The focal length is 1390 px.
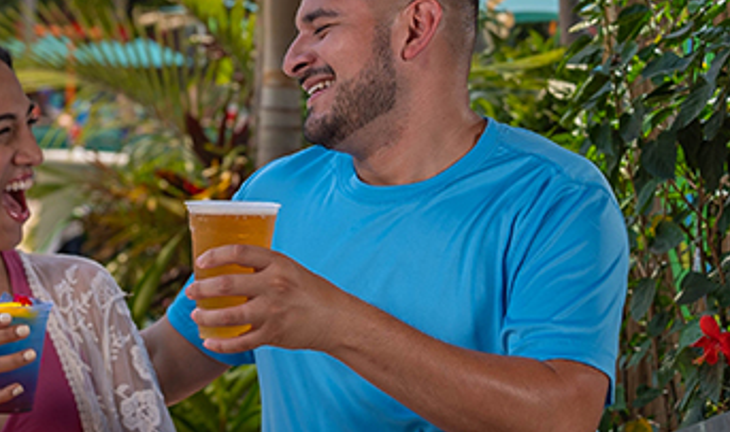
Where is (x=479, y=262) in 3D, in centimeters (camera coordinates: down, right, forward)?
(7, 16, 201)

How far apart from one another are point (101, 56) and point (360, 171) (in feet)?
14.5

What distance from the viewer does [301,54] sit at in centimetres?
215

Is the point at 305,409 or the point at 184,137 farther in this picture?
the point at 184,137

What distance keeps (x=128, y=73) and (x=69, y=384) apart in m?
4.21

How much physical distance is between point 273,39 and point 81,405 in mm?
2831

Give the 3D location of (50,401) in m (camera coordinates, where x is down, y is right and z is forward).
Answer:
(0.31, -0.53, 2.34)

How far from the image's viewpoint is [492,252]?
2.01 meters

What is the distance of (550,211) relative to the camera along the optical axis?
77.8 inches

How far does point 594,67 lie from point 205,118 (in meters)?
3.56

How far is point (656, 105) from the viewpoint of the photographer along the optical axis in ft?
10.2

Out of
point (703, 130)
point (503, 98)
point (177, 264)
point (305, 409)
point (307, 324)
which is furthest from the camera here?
point (177, 264)

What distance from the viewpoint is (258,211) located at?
1679 mm

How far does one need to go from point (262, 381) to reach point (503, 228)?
1.66ft

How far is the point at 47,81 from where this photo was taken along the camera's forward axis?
21.3 feet

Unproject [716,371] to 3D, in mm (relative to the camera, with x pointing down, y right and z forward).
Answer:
(318, 722, 2946)

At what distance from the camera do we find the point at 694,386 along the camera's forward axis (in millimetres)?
3009

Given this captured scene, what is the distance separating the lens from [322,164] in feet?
7.72

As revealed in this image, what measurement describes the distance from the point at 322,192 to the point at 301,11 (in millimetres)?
295

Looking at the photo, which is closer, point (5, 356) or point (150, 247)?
point (5, 356)

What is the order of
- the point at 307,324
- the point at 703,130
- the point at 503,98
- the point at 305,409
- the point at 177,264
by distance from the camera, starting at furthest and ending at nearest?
the point at 177,264 > the point at 503,98 > the point at 703,130 > the point at 305,409 > the point at 307,324

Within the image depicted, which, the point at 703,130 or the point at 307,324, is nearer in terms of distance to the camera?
the point at 307,324

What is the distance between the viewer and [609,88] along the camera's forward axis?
129 inches
